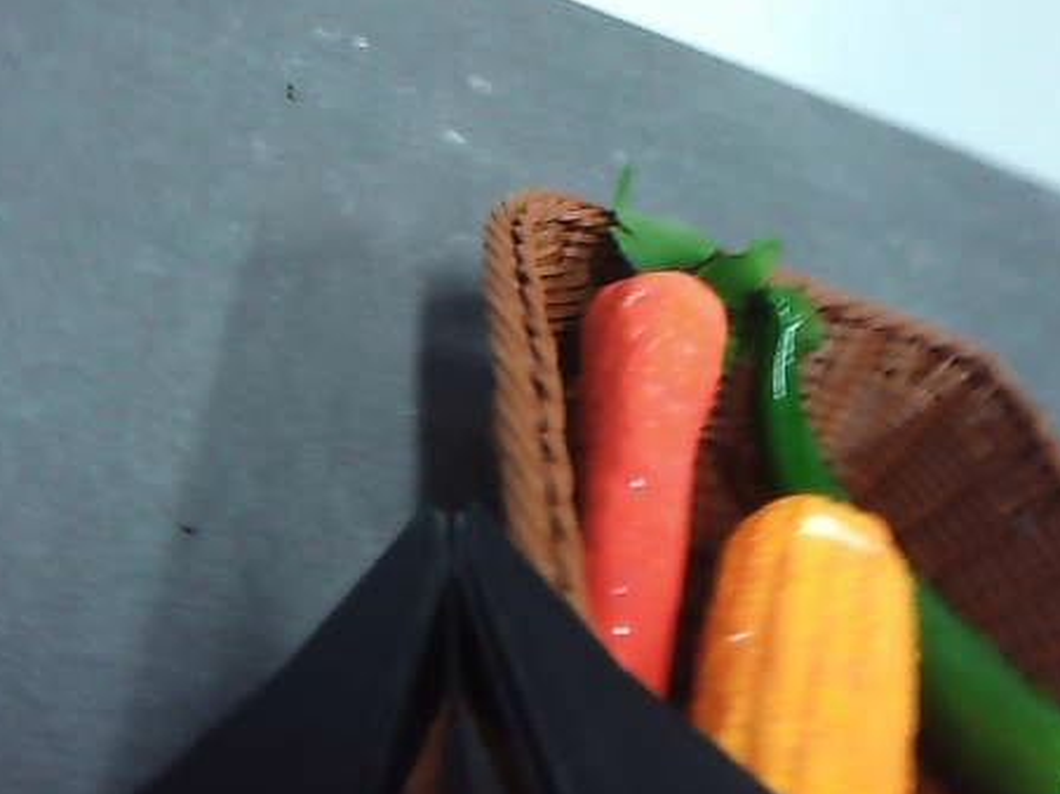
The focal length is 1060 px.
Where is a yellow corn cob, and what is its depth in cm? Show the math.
Pixel: (812, 654)
Endpoints: (700, 660), (918, 664)
Span in pixels = √((918 − 700)² + (664 − 660)²) = 218 px
Real span ≈ 4.9 cm
Depth = focal length × real span ÷ span in pixels = 1060 × 4.9 ÷ 218 = 23.8 cm
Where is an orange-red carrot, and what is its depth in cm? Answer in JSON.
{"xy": [647, 416], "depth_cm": 27.8}
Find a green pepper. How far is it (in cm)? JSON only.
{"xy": [1000, 727], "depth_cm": 26.1}
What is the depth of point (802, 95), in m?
0.788
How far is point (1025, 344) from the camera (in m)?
0.572
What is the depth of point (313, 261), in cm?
37.1
